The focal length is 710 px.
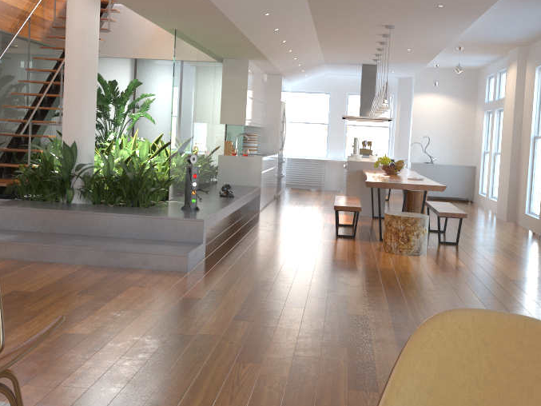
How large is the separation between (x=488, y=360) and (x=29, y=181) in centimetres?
630

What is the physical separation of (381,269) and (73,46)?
3736 millimetres

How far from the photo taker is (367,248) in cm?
766

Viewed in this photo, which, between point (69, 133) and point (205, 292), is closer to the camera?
point (205, 292)

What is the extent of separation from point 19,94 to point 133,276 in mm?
4229

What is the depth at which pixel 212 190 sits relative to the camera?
954 centimetres

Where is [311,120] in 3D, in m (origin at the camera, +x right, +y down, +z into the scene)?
(0.91, -1.84, 15.73)

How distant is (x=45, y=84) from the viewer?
350 inches

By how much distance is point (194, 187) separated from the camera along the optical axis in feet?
23.3

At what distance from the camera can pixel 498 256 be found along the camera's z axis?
758cm

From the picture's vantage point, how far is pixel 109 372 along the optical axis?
3420 mm

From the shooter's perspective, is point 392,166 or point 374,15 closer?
point 374,15

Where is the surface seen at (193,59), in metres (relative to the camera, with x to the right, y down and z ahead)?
(-0.94, -1.77, 8.66)

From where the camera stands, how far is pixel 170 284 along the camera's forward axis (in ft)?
17.6

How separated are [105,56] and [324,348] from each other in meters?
8.57

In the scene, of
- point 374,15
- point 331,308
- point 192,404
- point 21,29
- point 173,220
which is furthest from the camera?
point 21,29

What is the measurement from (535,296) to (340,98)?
10.3 m

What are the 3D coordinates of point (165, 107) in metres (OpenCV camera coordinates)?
(-1.69, -1.55, 11.42)

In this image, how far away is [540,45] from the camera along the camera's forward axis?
9962mm

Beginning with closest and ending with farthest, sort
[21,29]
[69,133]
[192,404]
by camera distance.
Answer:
1. [192,404]
2. [69,133]
3. [21,29]

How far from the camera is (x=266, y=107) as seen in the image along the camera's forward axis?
13083 millimetres

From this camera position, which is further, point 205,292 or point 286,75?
point 286,75

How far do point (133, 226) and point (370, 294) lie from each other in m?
2.34
